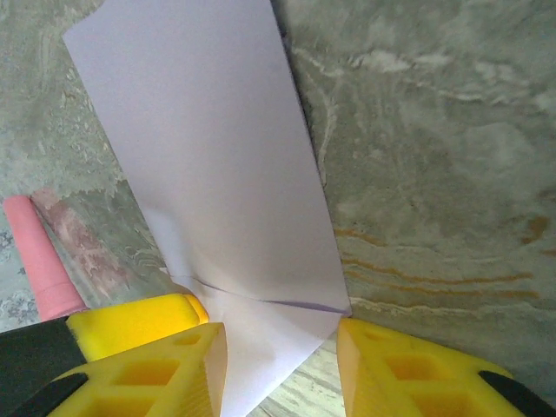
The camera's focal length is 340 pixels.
Tell me: the spot at pixel 44,347 or the pink stick, which is nearer the camera? Answer in a sentence.
Answer:
The spot at pixel 44,347 sits closer.
